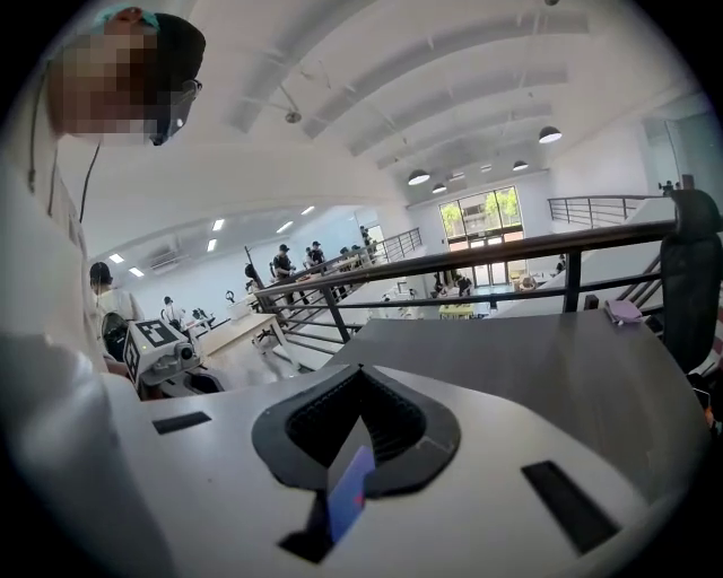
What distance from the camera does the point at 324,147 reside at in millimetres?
2715

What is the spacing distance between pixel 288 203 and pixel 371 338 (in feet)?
8.285

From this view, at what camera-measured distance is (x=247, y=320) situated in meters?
1.887

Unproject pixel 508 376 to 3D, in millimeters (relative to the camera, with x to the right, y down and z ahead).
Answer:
(384, 243, 331)

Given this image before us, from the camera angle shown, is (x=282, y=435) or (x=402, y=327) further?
(x=402, y=327)

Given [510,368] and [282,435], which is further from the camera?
[510,368]

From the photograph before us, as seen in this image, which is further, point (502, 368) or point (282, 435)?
point (502, 368)

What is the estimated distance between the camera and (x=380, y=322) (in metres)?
0.884

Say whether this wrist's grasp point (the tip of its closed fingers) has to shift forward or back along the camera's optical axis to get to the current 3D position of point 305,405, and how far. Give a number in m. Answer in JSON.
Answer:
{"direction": "back", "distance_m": 0.040}

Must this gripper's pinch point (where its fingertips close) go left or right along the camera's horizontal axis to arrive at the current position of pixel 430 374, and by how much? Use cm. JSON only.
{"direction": "right", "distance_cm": 21.4}

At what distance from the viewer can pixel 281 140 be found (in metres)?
2.132

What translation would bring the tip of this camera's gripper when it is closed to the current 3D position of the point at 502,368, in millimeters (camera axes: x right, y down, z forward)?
(394, 181, 257)

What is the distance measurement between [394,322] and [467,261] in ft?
1.435

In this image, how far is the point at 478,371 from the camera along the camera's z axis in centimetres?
39.1

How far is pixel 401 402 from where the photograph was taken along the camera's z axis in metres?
0.073

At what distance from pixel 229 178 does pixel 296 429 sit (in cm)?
286.3

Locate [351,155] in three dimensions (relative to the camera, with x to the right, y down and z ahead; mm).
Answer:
(-223, -2816, 3198)

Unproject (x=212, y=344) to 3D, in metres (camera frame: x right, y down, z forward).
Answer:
(-1.524, 0.623, 1.358)

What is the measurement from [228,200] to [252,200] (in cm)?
33.0

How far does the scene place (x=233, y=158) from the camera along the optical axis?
1721mm

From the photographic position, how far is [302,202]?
8.406 ft

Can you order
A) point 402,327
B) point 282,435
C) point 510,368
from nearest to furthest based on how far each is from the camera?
point 282,435, point 510,368, point 402,327

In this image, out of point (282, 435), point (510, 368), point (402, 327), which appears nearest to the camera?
point (282, 435)

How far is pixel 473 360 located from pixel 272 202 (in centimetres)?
284.4

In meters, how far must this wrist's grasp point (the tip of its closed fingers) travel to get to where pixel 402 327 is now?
0.698

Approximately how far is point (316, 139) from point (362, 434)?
12.073 ft

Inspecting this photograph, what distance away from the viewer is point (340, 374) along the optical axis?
97 millimetres
